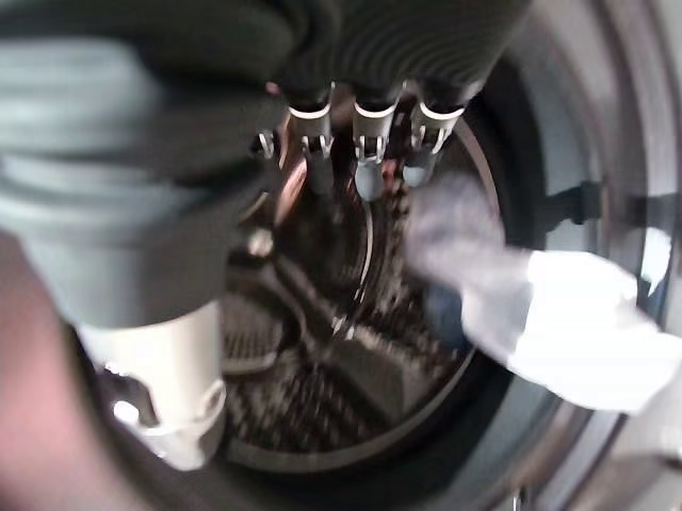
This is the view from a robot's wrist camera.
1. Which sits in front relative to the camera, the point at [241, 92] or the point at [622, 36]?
point at [241, 92]
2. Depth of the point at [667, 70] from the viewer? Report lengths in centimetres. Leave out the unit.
21.3
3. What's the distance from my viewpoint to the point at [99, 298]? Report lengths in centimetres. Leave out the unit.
5.9
